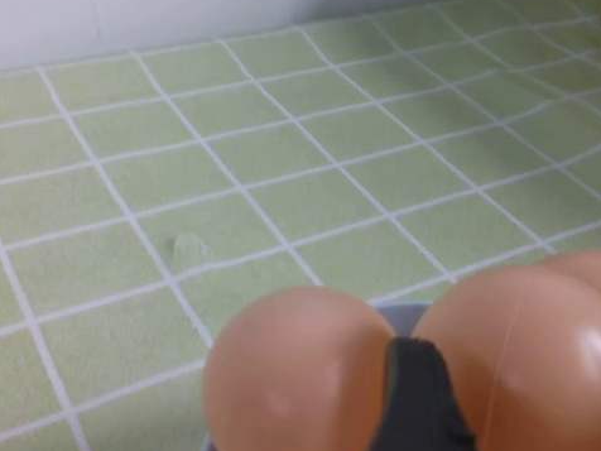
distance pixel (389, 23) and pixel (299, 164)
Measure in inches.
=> 7.7in
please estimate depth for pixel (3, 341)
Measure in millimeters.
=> 272mm
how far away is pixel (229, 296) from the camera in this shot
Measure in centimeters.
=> 30.3cm
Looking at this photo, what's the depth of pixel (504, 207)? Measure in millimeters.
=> 367mm
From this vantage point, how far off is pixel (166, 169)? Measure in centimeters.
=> 37.0cm
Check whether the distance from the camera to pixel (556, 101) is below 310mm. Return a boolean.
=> false
